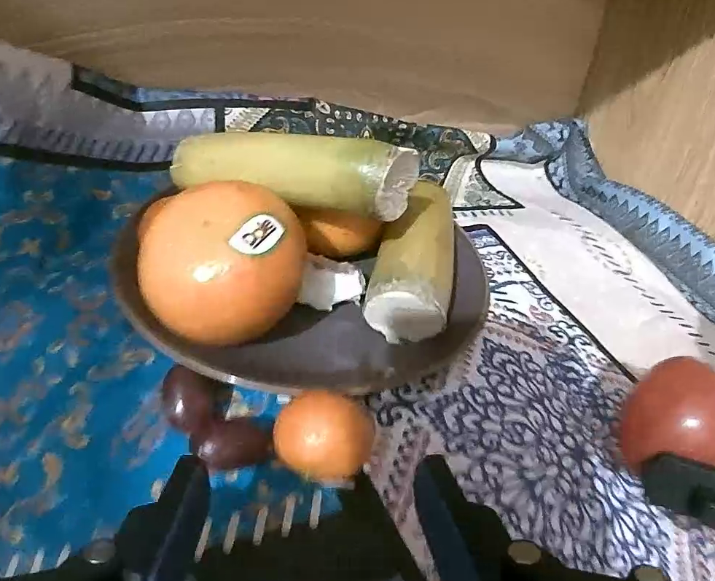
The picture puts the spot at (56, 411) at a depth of 145 mm.
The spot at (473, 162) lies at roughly 404 mm from the camera.
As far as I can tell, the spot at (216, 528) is 125 mm from the camera.
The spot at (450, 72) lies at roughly 364 mm from the camera.
